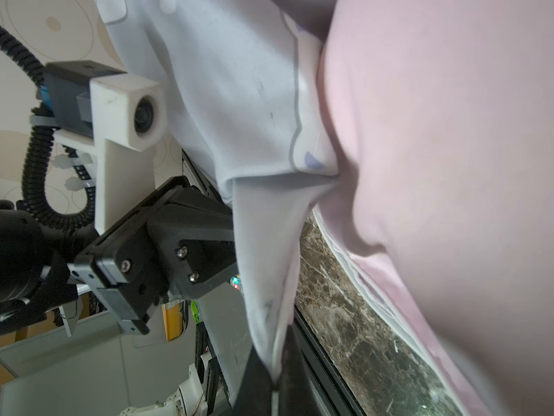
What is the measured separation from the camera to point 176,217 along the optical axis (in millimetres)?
147

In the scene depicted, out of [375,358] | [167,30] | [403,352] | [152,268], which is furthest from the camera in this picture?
[375,358]

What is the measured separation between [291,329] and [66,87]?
154 millimetres

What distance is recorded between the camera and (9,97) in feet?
1.295

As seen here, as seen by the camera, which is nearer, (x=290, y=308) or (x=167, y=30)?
(x=290, y=308)

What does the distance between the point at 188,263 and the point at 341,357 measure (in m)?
0.190

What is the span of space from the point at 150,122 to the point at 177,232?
62mm

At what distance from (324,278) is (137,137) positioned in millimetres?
203

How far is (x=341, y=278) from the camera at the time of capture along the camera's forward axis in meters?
0.225

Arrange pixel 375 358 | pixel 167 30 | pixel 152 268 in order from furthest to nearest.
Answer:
pixel 375 358, pixel 152 268, pixel 167 30

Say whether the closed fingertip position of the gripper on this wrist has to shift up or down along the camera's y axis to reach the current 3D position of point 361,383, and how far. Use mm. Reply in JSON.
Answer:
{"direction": "down", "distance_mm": 108}

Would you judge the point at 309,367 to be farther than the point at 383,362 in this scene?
Yes

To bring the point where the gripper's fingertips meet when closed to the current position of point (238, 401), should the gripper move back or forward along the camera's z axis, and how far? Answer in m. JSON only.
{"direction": "back", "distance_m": 0.036}

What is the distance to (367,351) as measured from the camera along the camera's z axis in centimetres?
21.5

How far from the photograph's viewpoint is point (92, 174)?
15.0 cm

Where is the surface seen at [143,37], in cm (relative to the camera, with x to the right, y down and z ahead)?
(-7.0, -8.3, 12.1)

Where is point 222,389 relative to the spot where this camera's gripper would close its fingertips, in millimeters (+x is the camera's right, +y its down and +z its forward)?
(-176, 492, 651)

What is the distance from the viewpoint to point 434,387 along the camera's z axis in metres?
0.169

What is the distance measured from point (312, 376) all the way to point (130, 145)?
1.004ft

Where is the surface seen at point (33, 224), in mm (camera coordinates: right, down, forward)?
(-163, 10, 153)

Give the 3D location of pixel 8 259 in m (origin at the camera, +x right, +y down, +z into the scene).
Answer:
(-0.163, 0.029, 0.138)

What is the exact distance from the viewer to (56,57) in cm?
40.0

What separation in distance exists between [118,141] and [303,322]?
0.858ft

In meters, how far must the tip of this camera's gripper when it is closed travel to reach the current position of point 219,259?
0.086

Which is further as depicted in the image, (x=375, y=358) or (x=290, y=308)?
(x=375, y=358)

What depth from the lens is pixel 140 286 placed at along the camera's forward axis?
151 millimetres

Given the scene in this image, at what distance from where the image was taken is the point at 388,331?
193mm
